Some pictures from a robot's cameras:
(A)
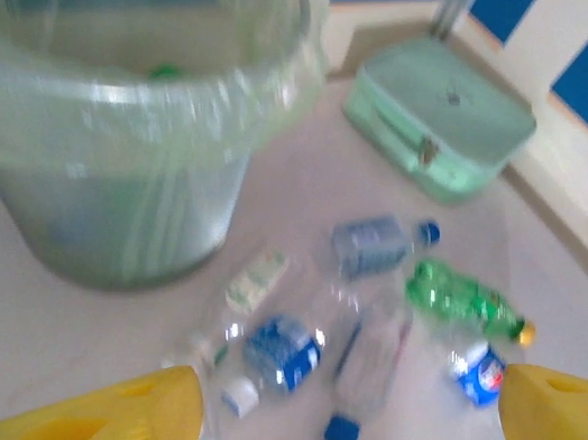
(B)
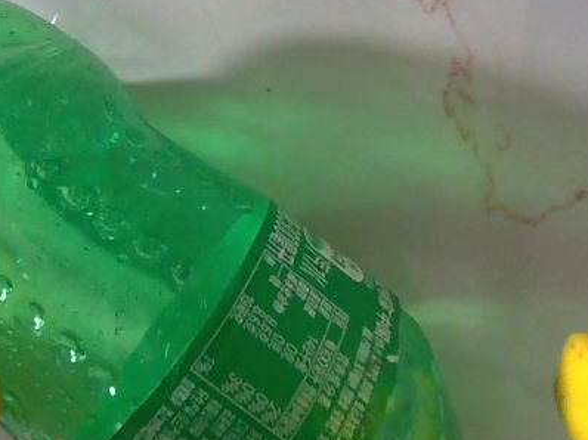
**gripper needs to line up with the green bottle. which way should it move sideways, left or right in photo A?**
right

